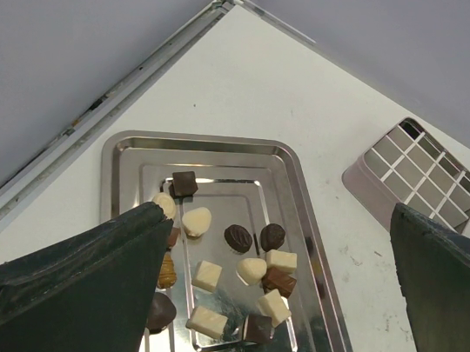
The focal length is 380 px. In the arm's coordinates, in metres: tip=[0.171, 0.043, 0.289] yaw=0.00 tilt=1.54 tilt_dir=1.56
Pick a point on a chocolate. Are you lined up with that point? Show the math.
Chocolate: pixel (239, 240)
Going straight down, the gripper lands at: (163, 347)
Error right in the image ≈ 0.062 m
Error up in the image ≈ 0.118 m
Image right, in the arm's axes = (cos(yaw), sin(yaw)) = (cos(0.00), sin(0.00)) = (1.000, 0.000)
Image up, in the arm's axes = (-sin(yaw), cos(yaw)) = (0.000, 1.000)
Move = error right * image right + error up * image up = 0.062 * (1.000, 0.000) + 0.118 * (0.000, 1.000) = (0.062, 0.118) m
New position = tip + move = (0.171, 0.043) + (0.062, 0.118) = (0.233, 0.161) m
Length of the move = sqrt(0.062^2 + 0.118^2) = 0.133 m
Lined up (within 0.02 m)? 0.133 >= 0.02, so no
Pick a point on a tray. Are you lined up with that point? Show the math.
Tray: pixel (252, 192)
Going straight down, the gripper lands at: (163, 347)
Error right in the image ≈ 0.076 m
Error up in the image ≈ 0.196 m
Image right, in the arm's axes = (cos(yaw), sin(yaw)) = (cos(0.00), sin(0.00)) = (1.000, 0.000)
Image up, in the arm's axes = (-sin(yaw), cos(yaw)) = (0.000, 1.000)
Move = error right * image right + error up * image up = 0.076 * (1.000, 0.000) + 0.196 * (0.000, 1.000) = (0.076, 0.196) m
New position = tip + move = (0.171, 0.043) + (0.076, 0.196) = (0.247, 0.239) m
Length of the move = sqrt(0.076^2 + 0.196^2) = 0.210 m
Lined up (within 0.02 m)? 0.210 >= 0.02, so no
